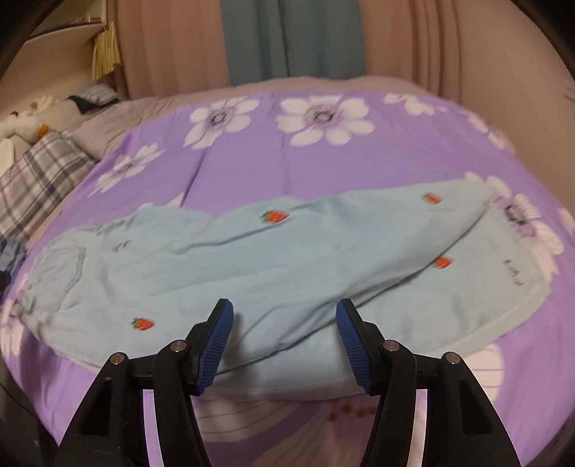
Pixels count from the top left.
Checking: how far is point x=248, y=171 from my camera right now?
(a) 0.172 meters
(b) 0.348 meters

b

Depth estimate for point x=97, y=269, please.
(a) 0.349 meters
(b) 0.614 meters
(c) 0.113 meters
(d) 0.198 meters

d

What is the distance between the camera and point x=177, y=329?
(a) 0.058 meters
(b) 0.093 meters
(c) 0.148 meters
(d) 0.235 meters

c

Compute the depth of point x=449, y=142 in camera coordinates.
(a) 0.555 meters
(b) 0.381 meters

b

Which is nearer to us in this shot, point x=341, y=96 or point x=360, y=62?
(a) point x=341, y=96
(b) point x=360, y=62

a

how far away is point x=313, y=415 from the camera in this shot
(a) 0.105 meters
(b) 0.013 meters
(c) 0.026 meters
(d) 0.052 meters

a

